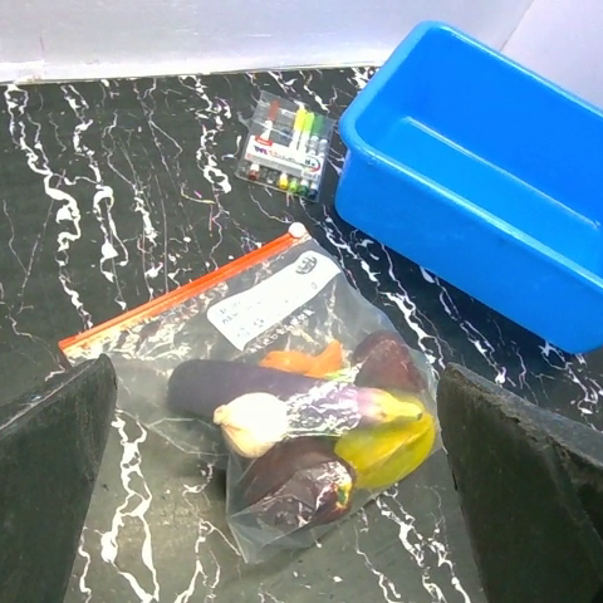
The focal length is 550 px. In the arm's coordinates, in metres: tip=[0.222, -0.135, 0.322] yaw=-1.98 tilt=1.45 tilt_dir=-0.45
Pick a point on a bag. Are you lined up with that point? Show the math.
Bag: at (277, 380)
Where the gripper would land if it went straight down: (163, 548)
Error right in the picture ≈ 0.065 m
Error up in the picture ≈ 0.112 m
Picture right, in the arm's axes = (cos(yaw), sin(yaw)) = (cos(-1.98), sin(-1.98)) = (-0.398, -0.917)
Picture up, in the arm's axes = (-sin(yaw), cos(yaw)) = (0.917, -0.398)
Move = error right * picture right + error up * picture up = 0.065 * (-0.398, -0.917) + 0.112 * (0.917, -0.398) = (0.077, -0.104) m
Target = tip + move = (0.222, -0.135) + (0.077, -0.104) = (0.299, -0.239) m
Length of the move = sqrt(0.077^2 + (-0.104)^2) = 0.129 m
Lined up (within 0.02 m)? 0.129 >= 0.02, so no
